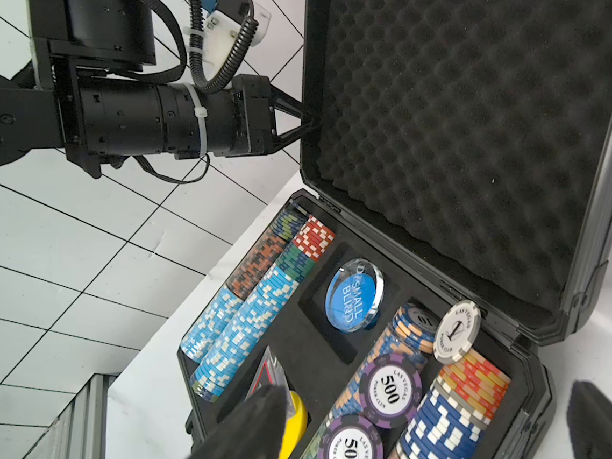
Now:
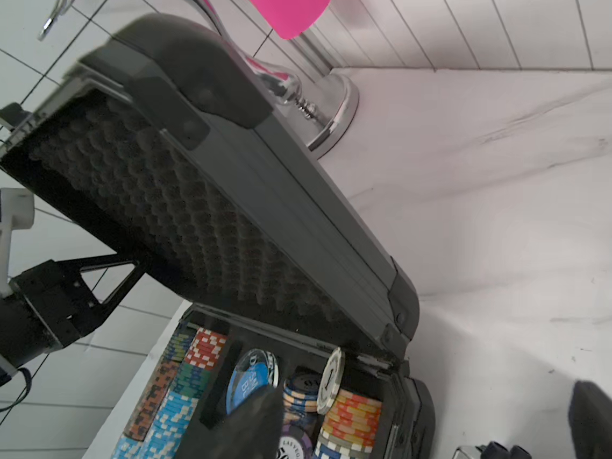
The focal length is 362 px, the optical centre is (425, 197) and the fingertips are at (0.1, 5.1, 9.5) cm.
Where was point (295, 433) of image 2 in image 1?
[406, 368]
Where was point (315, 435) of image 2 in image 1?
[425, 377]
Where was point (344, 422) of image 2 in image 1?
[470, 384]
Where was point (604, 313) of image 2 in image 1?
out of view
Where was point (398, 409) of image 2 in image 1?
[530, 395]
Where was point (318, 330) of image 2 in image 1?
[450, 271]
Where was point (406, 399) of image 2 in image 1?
[540, 388]
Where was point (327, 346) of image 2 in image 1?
[454, 291]
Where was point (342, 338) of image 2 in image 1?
[476, 291]
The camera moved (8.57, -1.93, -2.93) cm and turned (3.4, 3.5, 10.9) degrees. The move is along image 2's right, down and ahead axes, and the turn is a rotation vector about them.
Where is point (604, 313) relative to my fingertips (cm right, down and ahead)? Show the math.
In image 1: out of view, so can't triangulate
Depth by eye ≈ 23.6 cm
Right of the camera ≈ 11.7 cm
Down from the camera ≈ 7.1 cm
Offset = (right, down, depth) - fingertips = (11.7, 7.1, 23.6) - (0.1, 5.1, 9.5) = (11.6, 2.0, 14.1) cm
Between the fingers? no
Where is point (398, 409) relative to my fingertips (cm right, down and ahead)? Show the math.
In image 1: (530, 395)
Lens distortion: small
Corrected for the turn = (530, 395) rotated by (-3.4, -3.5, -10.9) degrees = (547, 398)
Disparity in x = 547 - 398 = 149 px
Pixels from centre = 547 - 425 = 122 px
Depth = (focal length × move right - pixels from centre × move ahead) / disparity = (362 × 8.57 - 122 × (-2.93)) / 149 = (3102.34 - (-357.46)) / 149 = 3459.8 / 149 = 23.2 cm
Right of the camera ≈ -1.8 cm
Down from the camera ≈ 12.7 cm
Offset = (right, down, depth) - fingertips = (-1.8, 12.7, 23.2) - (0.1, 5.1, 9.5) = (-1.9, 7.6, 13.7) cm
Between the fingers? no
